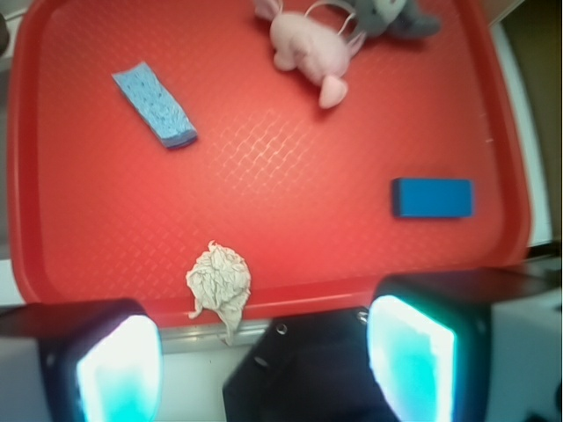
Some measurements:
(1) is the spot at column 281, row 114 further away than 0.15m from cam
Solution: Yes.
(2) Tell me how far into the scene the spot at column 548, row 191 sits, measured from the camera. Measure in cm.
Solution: Approximately 25.6cm.
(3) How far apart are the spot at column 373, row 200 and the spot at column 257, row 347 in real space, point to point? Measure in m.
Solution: Looks like 0.143m.
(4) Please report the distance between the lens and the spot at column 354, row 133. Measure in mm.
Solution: 233mm or so.
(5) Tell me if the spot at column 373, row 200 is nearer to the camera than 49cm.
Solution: Yes.
